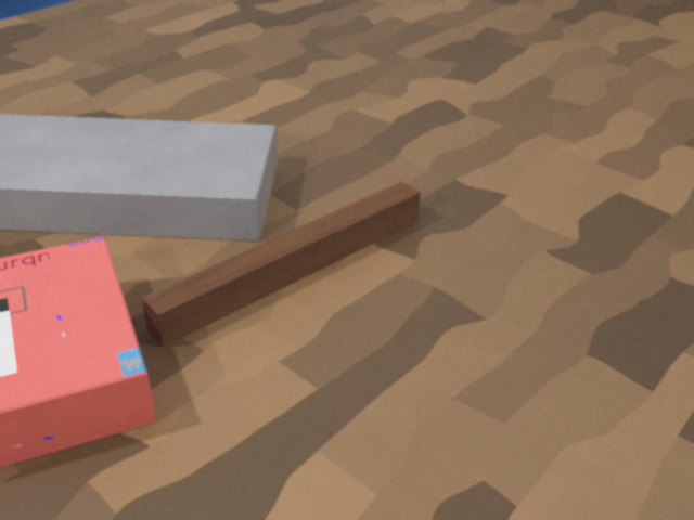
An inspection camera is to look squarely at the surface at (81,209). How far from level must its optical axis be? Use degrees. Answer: ~0 degrees
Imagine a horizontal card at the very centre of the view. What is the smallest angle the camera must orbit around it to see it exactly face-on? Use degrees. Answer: ~53 degrees
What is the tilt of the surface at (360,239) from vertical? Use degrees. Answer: ~0 degrees
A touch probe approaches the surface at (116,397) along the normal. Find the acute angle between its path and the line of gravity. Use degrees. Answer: ~90 degrees
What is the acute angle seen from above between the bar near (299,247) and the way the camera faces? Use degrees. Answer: ~49 degrees
